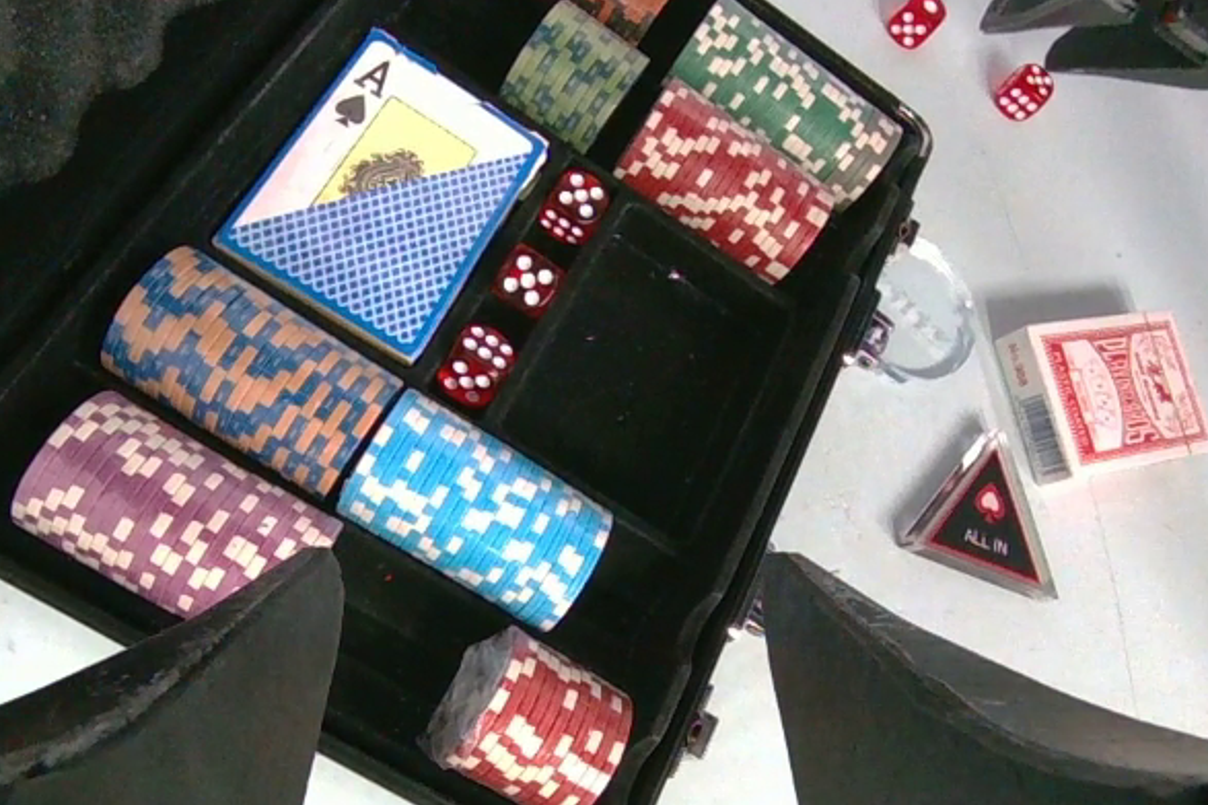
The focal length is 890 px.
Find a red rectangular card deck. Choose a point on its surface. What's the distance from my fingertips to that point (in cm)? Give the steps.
Where the fingertips would meet: at (543, 575), depth ≈ 14.9 cm
Red rectangular card deck: at (1099, 383), depth ≈ 36.5 cm
Forward = object depth - fingertip depth = 36.5 - 14.9 = 21.6 cm
Right of the fingertips ≈ 22.8 cm
Down from the fingertips ≈ -5.3 cm
Straight-line distance = √(forward² + right² + down²) = √(21.6² + 22.8² + (-5.3)²) = 31.9 cm
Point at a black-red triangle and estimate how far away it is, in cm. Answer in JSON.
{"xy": [984, 530], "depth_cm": 34.2}
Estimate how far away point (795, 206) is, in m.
0.29
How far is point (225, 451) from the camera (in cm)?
23.5
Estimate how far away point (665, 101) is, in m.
0.28
